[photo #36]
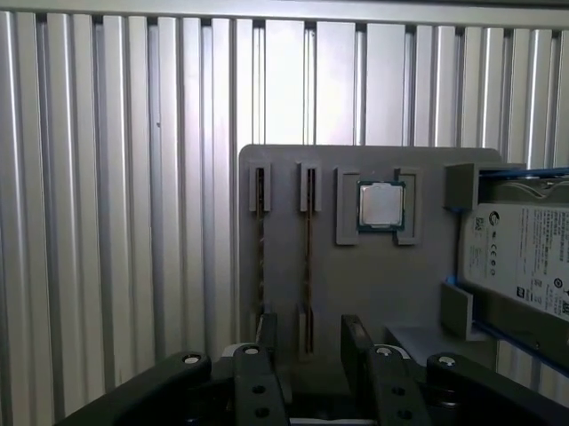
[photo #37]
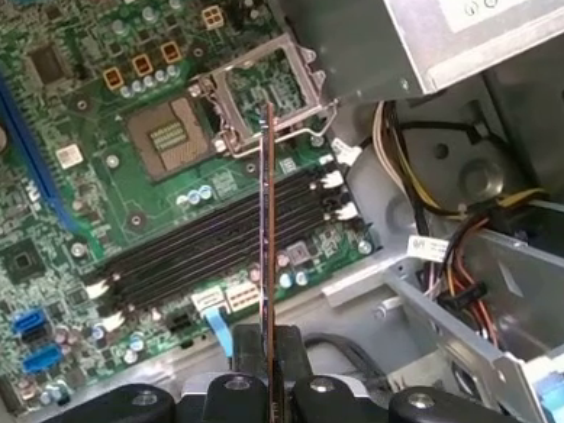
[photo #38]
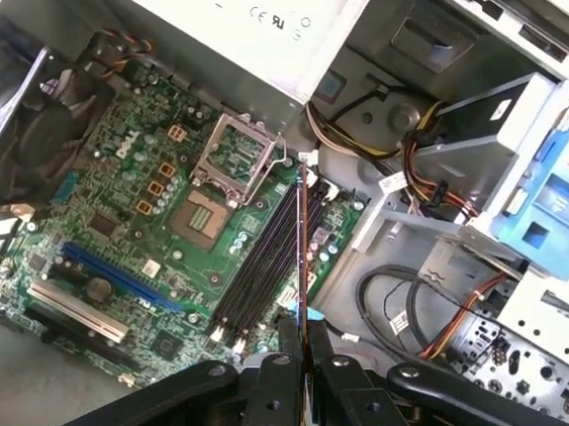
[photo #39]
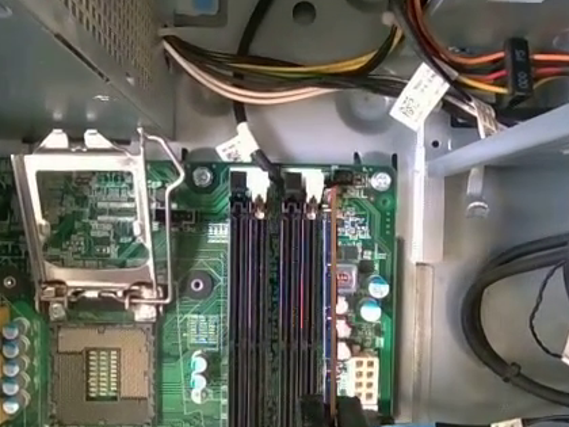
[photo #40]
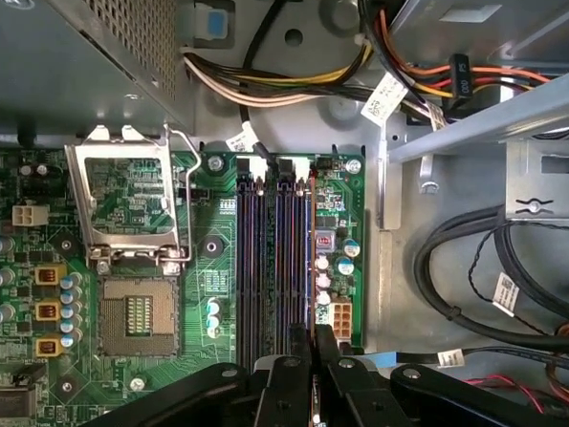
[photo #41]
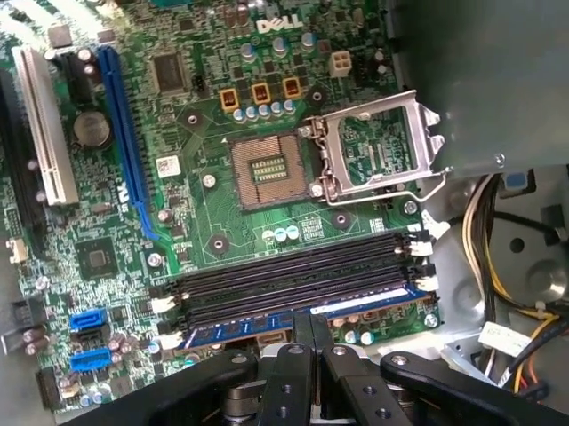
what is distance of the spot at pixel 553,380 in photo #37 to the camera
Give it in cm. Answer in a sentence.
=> The distance from the camera to the spot at pixel 553,380 in photo #37 is 22.7 cm.
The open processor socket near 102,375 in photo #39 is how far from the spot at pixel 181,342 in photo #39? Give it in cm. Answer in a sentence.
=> Taking depth into account, the spot at pixel 181,342 in photo #39 and the open processor socket near 102,375 in photo #39 are 3.4 cm apart.
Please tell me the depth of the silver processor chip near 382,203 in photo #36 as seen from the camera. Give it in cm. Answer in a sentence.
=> The depth at the silver processor chip near 382,203 in photo #36 is 26.0 cm.
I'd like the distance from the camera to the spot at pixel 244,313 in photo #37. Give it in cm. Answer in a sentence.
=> The distance between the lens and the spot at pixel 244,313 in photo #37 is 34.8 cm.
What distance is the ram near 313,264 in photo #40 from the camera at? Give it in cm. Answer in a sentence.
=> The estimated depth of the ram near 313,264 in photo #40 from the camera is 19.0 cm.
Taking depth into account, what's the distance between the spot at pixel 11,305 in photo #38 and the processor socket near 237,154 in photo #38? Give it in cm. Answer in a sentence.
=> As the crow flies, the spot at pixel 11,305 in photo #38 to the processor socket near 237,154 in photo #38 is 23.3 cm.
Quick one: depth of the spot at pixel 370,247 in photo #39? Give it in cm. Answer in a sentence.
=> The picture puts the spot at pixel 370,247 in photo #39 at a depth of 21.9 cm.
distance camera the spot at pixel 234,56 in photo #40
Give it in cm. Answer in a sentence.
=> The distance between the lens and the spot at pixel 234,56 in photo #40 is 20.6 cm.
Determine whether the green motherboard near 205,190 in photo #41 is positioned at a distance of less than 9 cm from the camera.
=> No.
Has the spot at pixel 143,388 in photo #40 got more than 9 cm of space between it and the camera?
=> Yes.
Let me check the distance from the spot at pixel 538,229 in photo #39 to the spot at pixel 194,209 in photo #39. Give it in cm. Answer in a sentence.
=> The Euclidean distance from the spot at pixel 538,229 in photo #39 to the spot at pixel 194,209 in photo #39 measures 15.0 cm.
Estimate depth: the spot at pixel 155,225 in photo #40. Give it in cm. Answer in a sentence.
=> The spot at pixel 155,225 in photo #40 lies at roughly 19.6 cm from the camera.
